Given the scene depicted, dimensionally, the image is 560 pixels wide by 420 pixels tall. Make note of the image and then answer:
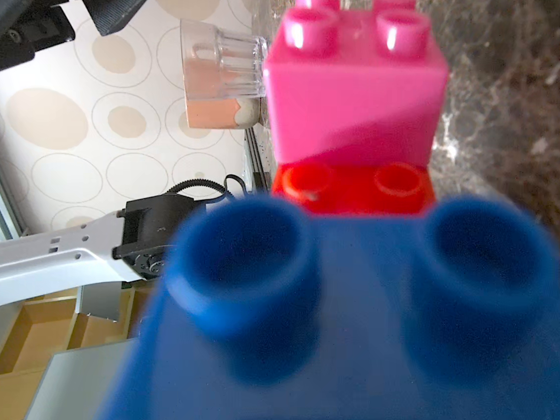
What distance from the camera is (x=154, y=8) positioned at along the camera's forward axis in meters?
0.574

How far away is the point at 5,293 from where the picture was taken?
419 millimetres

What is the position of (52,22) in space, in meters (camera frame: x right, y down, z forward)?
(-0.134, -0.107, 0.232)

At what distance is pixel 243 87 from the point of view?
1.332 feet

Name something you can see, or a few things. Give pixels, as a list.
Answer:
- clear ribbed tumbler [222, 65]

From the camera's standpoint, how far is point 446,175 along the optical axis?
0.305ft

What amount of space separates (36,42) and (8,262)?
267mm

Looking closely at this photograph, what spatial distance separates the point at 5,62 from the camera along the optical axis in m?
0.196

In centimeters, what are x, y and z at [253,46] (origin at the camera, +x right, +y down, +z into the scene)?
(-2.7, -17.5, 39.2)

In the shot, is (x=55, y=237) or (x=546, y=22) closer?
(x=546, y=22)

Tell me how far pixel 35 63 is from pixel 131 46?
0.139 m

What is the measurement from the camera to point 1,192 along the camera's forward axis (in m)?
0.693

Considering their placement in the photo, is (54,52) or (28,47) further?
(54,52)

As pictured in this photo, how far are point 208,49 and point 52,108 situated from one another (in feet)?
1.276

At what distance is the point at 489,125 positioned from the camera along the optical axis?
0.074 metres

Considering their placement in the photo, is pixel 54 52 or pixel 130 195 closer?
pixel 54 52

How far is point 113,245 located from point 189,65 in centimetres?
19.9

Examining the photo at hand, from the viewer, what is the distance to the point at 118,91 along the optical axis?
63.9 cm
